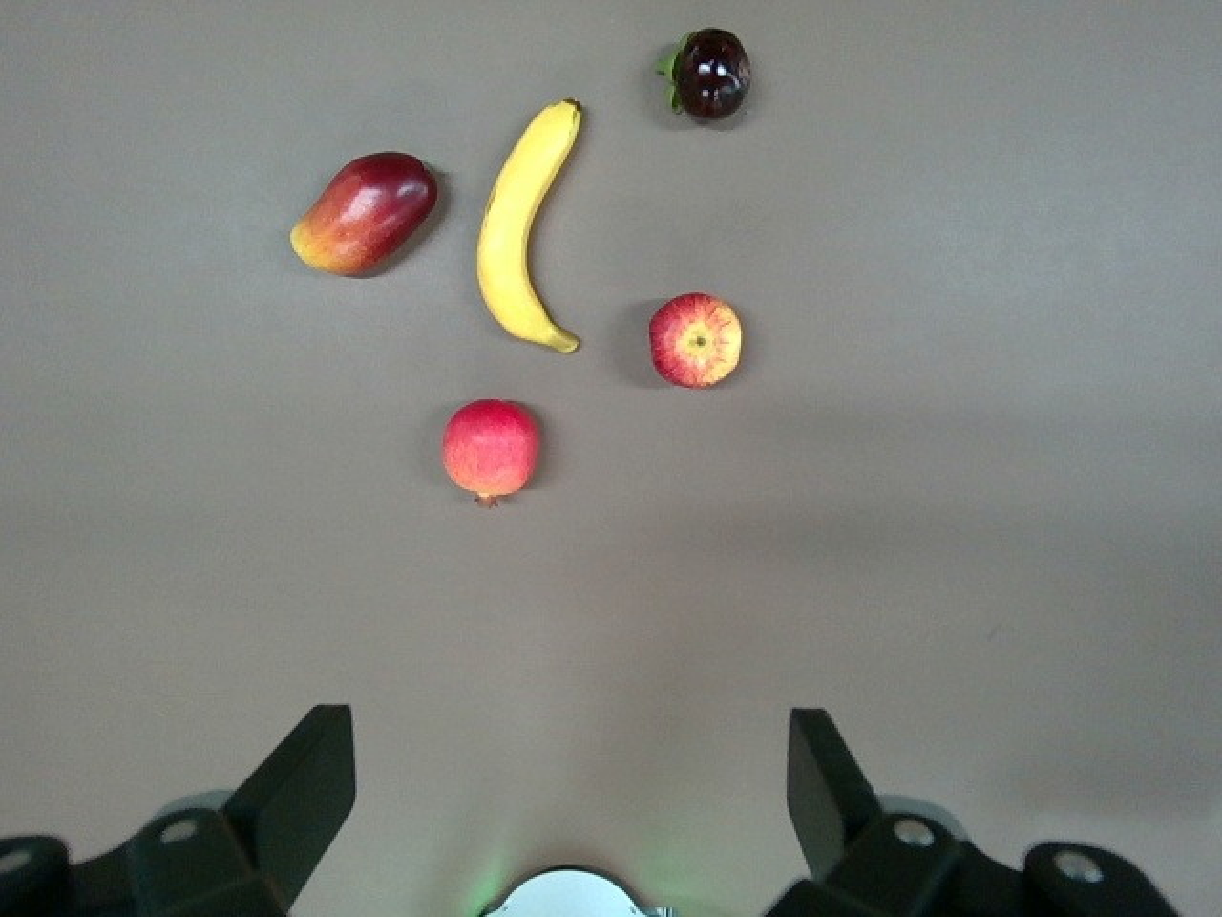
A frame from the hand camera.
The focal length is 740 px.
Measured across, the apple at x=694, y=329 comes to 2.7 inches.
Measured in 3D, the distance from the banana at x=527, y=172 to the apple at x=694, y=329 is 6.9 inches.
